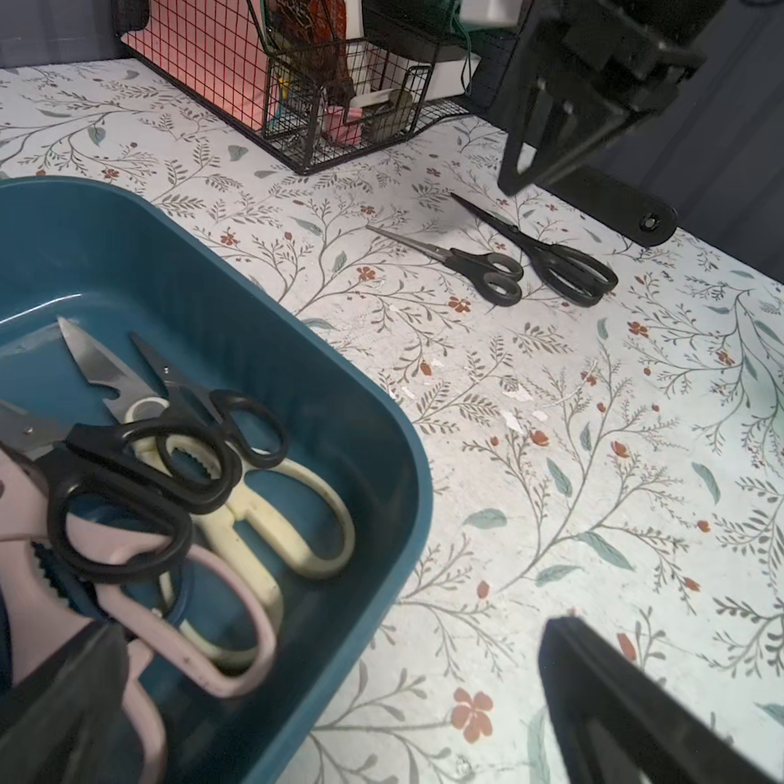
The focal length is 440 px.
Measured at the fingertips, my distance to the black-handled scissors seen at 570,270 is 0.393 metres.
